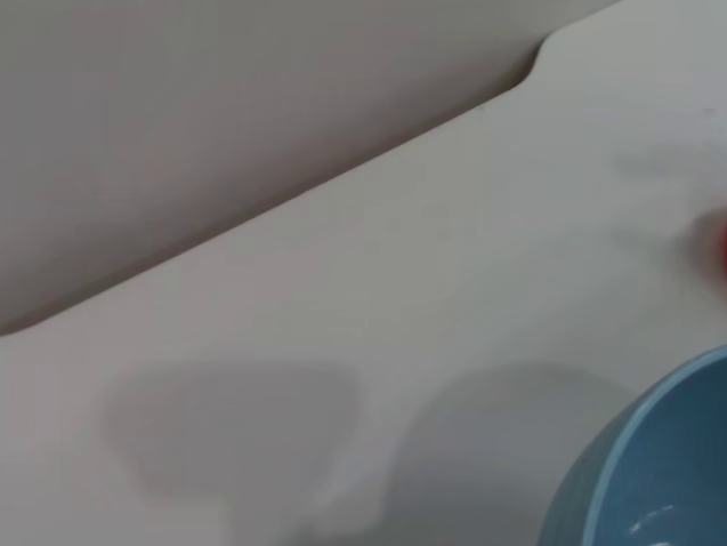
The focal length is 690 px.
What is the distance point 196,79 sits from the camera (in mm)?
295

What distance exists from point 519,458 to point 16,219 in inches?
9.20

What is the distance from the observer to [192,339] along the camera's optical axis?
1.017 feet

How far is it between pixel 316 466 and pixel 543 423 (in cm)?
10.0

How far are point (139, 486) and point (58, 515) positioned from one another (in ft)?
0.100

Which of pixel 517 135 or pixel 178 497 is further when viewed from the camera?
pixel 517 135

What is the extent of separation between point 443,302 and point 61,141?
7.09 inches

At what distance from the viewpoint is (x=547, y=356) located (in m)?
0.321

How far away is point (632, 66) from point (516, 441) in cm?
26.3

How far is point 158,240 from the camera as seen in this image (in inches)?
13.96

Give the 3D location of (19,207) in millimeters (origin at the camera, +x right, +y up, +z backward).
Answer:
(-142, 27, -290)

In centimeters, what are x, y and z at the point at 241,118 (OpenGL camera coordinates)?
(-5.8, 7.3, -32.9)

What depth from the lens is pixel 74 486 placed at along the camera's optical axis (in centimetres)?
27.2

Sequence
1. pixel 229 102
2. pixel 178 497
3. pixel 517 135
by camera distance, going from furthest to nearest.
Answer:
pixel 517 135
pixel 229 102
pixel 178 497

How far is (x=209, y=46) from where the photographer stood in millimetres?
286

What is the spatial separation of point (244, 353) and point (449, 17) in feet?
0.674

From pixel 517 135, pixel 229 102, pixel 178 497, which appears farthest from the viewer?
pixel 517 135

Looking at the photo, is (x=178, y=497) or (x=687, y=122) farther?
(x=687, y=122)

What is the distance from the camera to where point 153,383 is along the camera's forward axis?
0.297 m

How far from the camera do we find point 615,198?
0.377 metres

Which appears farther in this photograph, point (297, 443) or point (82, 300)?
point (82, 300)

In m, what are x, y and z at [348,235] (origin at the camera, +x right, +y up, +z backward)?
(-0.007, 0.019, -0.348)

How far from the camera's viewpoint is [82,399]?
0.954 feet
